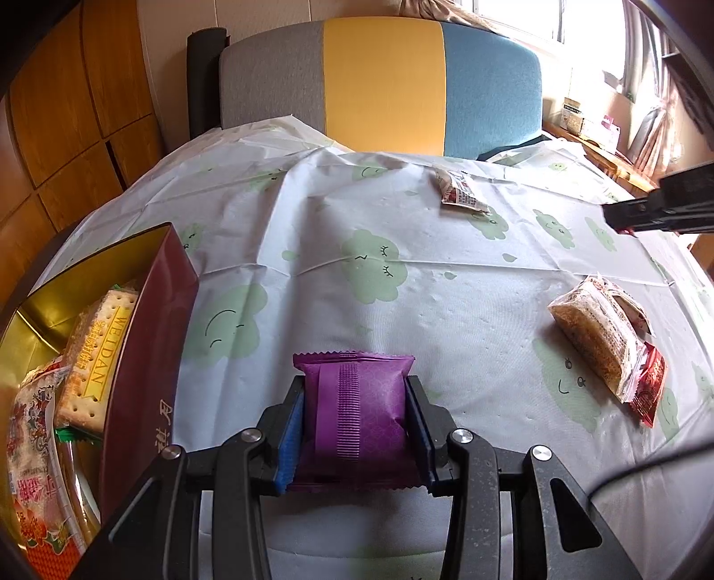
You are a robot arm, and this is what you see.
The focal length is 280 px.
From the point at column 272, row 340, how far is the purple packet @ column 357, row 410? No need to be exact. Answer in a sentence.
I'd say 8 cm.
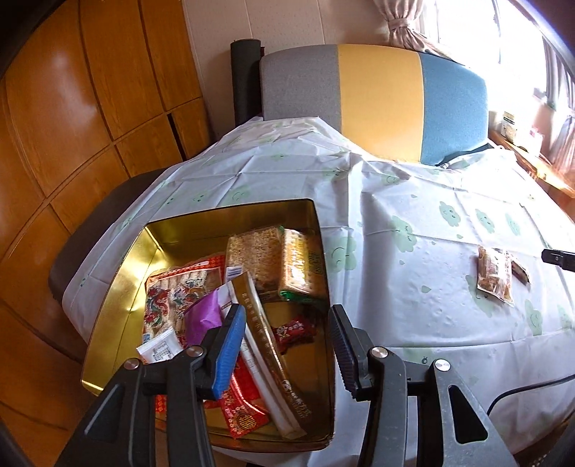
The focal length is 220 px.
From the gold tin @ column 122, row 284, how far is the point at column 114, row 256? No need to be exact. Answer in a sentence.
I'd say 17 cm.
